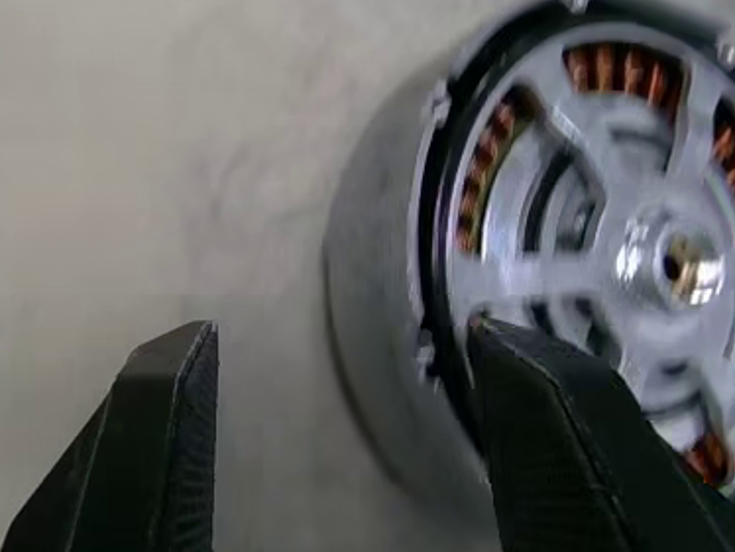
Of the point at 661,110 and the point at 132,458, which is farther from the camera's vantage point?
the point at 661,110

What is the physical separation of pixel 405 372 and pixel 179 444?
2.01 inches

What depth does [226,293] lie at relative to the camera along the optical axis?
0.418 feet

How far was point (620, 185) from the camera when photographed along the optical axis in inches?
5.33

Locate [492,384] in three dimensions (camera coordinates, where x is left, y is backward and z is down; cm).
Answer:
(-1.4, -9.4, 1.3)

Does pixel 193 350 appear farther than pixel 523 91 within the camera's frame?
No

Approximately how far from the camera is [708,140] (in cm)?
14.7

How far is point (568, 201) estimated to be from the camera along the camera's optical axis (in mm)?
133

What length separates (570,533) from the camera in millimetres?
72

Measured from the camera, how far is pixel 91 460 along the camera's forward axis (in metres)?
0.07

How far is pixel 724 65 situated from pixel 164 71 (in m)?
0.10

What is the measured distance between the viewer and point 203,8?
13.4cm

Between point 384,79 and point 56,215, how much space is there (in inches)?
2.70

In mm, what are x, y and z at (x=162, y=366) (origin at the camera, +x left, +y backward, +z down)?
(21, -78, 9)

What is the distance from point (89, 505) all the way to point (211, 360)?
30 mm

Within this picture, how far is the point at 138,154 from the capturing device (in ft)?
0.40

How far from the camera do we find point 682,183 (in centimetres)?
14.3

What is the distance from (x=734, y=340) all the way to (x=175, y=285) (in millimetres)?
98

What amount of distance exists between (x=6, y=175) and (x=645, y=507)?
0.10 m

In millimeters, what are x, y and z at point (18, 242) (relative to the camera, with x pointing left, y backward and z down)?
(53, -112, -5)

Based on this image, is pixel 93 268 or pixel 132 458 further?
pixel 93 268
